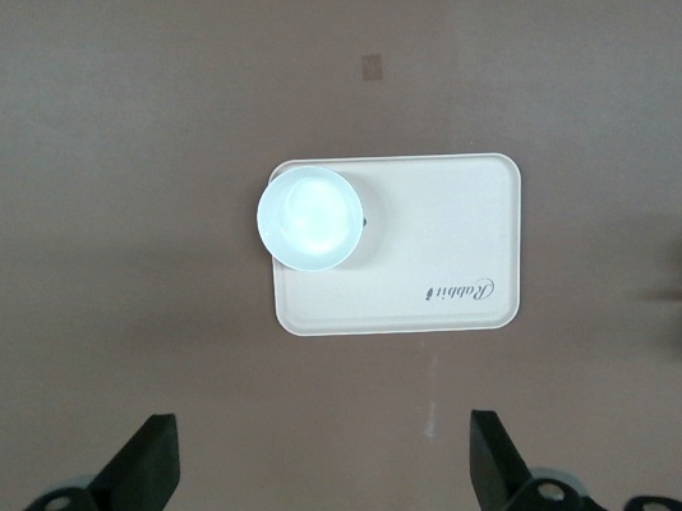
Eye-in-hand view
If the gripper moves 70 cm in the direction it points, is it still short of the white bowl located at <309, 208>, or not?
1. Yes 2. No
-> 2
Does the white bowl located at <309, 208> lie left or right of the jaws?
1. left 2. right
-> 1
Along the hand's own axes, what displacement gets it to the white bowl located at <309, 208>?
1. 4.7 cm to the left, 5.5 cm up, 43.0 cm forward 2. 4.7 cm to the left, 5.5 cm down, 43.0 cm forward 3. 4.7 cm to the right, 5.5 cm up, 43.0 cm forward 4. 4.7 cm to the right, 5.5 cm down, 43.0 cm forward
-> 1
